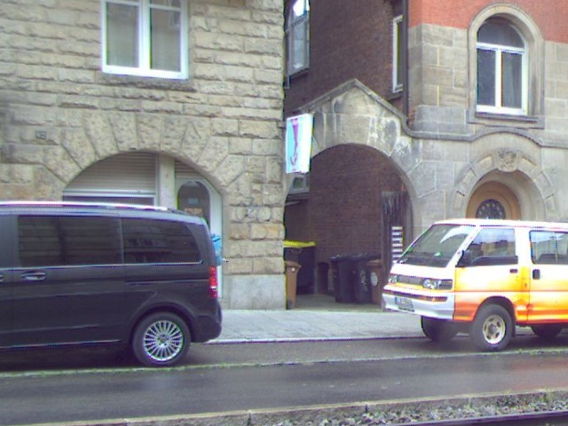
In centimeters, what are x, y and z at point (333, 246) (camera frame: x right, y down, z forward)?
(126, 79, 2168)

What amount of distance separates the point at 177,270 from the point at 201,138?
5.44 meters

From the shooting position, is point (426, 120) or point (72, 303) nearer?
point (72, 303)

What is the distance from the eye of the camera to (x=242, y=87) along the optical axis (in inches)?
647

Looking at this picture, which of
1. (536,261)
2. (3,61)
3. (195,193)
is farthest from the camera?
(195,193)

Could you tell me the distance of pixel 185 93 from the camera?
16.1 m

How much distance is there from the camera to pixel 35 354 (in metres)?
11.5

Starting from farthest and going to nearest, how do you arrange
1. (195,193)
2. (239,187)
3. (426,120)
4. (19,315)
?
1. (195,193)
2. (426,120)
3. (239,187)
4. (19,315)

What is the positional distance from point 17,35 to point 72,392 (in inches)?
318

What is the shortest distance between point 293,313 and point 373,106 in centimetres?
448

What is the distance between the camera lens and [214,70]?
16.2 m

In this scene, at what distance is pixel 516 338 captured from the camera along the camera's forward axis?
530 inches

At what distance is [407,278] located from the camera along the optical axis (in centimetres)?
1310

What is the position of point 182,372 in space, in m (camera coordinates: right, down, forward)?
(-1.18, 1.84, 10.79)

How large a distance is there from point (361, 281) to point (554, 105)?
5.75 meters

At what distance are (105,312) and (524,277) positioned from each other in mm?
6188

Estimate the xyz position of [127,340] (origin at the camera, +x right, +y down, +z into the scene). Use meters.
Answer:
(-1.84, 1.49, 10.99)

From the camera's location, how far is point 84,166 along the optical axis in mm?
15922

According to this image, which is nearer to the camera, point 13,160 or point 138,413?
point 138,413

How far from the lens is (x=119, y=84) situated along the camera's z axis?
15.7 m

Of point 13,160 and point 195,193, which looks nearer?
point 13,160

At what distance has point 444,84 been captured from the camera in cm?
1801

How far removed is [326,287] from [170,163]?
263 inches
